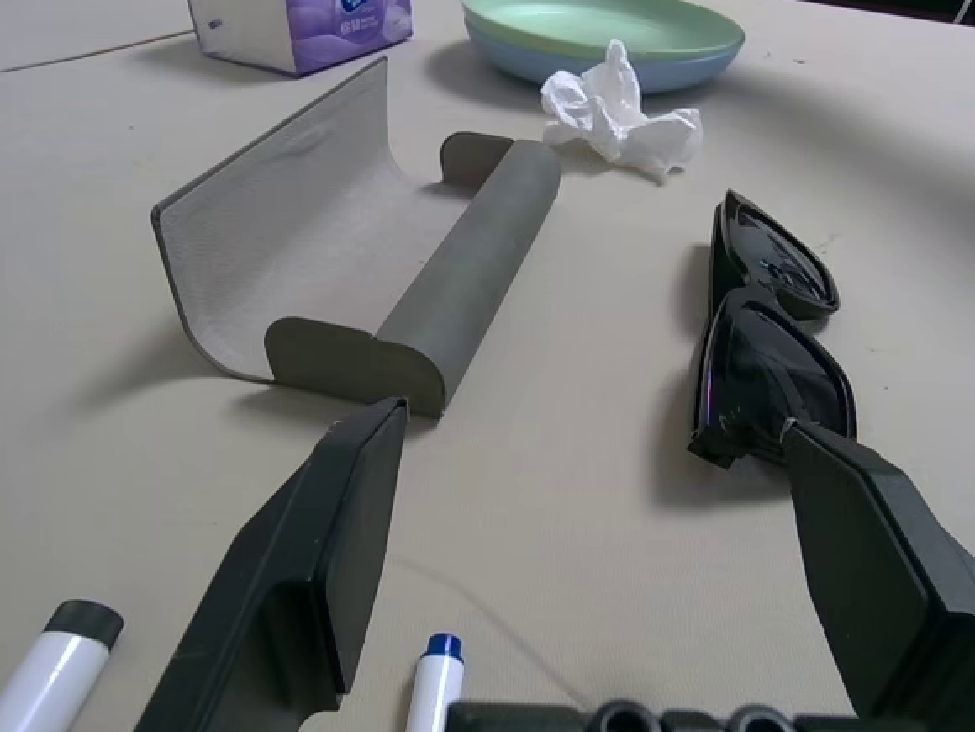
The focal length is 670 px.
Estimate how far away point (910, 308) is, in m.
0.27
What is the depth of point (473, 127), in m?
0.38
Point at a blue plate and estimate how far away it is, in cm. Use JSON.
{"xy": [659, 74], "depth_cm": 40.4}
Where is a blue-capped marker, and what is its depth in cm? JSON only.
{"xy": [439, 673], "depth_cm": 14.3}
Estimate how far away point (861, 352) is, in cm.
24.5
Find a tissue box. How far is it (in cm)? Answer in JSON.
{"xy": [293, 32], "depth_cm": 40.7}
